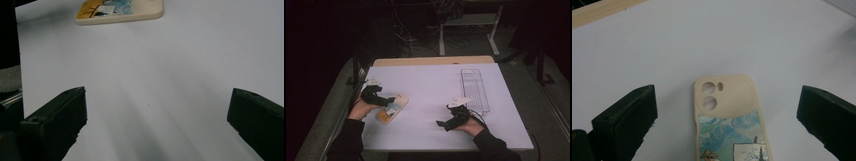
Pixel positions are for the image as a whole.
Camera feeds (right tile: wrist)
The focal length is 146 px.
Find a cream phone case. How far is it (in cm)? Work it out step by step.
Location: (729, 113)
Edge pixels: (695, 120), (762, 117)
Size in pixels = √((762 − 695)² + (120 − 117)²) = 67 px
Real size ≈ 8.2 cm
Depth = focal length × real size / size in pixels = 146 × 8.2 / 67 = 17.9 cm
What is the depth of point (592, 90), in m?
0.20
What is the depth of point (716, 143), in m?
0.16
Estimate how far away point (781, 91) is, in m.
0.21
